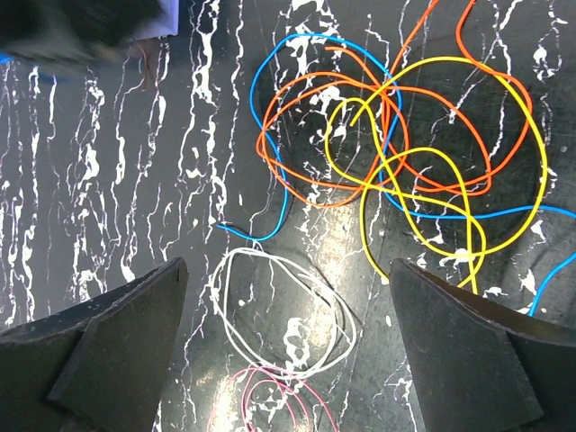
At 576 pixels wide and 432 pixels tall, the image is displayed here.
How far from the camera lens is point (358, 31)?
25.8 centimetres

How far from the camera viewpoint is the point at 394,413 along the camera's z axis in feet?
0.876

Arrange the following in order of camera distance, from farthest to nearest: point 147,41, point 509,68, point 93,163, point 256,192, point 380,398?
point 93,163
point 147,41
point 256,192
point 380,398
point 509,68

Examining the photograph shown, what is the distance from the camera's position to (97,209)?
1.367 feet

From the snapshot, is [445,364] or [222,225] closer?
[445,364]

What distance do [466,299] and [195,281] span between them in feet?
0.968

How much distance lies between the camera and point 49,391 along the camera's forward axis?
0.211ft

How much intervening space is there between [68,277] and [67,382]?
1.512 ft

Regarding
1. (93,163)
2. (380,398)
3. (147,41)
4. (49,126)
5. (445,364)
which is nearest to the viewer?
(445,364)

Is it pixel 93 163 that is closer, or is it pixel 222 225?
pixel 222 225

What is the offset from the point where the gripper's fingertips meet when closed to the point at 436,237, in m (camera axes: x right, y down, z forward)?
(0.102, -0.007, 0.094)

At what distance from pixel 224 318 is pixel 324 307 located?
0.325 ft

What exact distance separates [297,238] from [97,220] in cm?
26.8

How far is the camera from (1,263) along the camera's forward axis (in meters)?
0.539

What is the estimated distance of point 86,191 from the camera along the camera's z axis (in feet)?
1.392

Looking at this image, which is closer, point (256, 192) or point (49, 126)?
point (256, 192)

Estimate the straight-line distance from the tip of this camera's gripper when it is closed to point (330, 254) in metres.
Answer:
0.136

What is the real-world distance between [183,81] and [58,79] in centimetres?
21.3

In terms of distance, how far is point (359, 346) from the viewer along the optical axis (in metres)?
0.276

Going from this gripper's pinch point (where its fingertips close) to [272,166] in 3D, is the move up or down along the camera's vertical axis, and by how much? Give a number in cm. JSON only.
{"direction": "up", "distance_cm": 6.2}

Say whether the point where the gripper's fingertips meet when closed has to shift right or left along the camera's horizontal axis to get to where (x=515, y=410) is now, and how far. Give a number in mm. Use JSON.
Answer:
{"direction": "right", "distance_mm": 45}

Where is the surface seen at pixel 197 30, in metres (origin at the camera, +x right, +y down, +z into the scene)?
(-0.088, -0.178, 0.327)

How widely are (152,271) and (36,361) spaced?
0.067 m

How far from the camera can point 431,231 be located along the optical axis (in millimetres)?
245

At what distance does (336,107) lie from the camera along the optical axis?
0.886 feet

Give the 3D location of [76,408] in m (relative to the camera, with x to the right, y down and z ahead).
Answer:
(-0.045, 0.039, 0.072)

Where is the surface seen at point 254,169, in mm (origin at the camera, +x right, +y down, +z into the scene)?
(-33, -44, 309)
